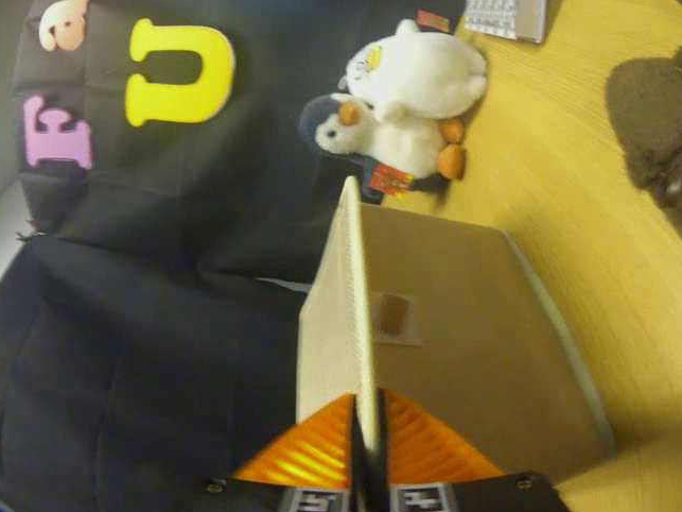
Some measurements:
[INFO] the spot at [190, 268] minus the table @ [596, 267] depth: 84.4 cm.
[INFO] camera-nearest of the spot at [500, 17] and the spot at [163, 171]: The spot at [500, 17].
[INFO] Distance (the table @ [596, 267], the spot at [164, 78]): 93.0 cm.
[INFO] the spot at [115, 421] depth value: 61.2 cm.
